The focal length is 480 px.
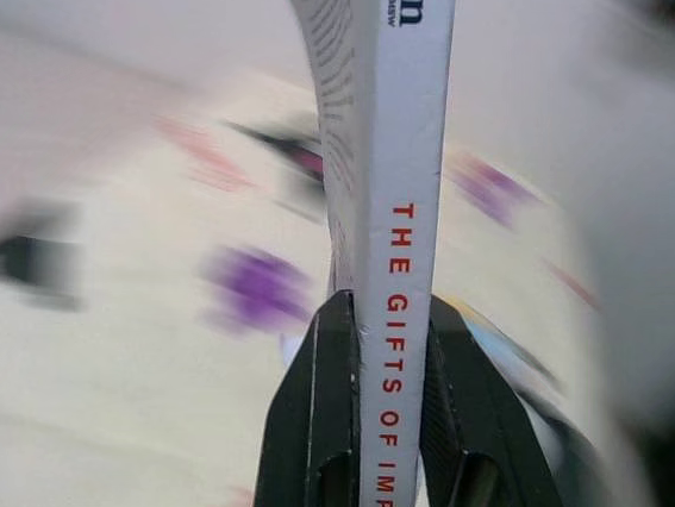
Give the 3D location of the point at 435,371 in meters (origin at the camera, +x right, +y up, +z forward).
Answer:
(0.015, -0.018, 0.076)

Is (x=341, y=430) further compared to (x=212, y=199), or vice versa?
(x=212, y=199)

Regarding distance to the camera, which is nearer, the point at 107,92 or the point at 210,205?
the point at 210,205

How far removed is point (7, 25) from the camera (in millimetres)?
819

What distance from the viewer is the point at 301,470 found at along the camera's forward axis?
6.4cm

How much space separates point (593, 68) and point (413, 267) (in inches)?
34.30

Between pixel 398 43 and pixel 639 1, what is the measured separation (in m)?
0.927

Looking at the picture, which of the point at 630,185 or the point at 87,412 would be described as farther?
the point at 630,185

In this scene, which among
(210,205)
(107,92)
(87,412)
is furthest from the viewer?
(107,92)

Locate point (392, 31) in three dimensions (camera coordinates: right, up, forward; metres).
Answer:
(0.007, 0.030, 0.065)

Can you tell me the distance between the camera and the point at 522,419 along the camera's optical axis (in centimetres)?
7.0

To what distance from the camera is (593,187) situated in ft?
2.649

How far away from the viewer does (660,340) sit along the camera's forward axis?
0.873 meters

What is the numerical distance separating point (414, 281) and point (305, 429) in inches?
1.06

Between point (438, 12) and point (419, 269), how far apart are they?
0.120ft

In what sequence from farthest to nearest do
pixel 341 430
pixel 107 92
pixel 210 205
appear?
pixel 107 92 > pixel 210 205 > pixel 341 430

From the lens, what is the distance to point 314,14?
0.110m

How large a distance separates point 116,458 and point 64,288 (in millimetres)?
160

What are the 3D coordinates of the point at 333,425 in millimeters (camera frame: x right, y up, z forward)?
(-1, -24, 67)

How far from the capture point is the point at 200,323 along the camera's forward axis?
403 mm

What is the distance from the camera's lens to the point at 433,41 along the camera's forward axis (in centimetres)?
6.6

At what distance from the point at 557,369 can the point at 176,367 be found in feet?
1.272

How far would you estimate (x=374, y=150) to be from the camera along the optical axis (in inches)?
2.77
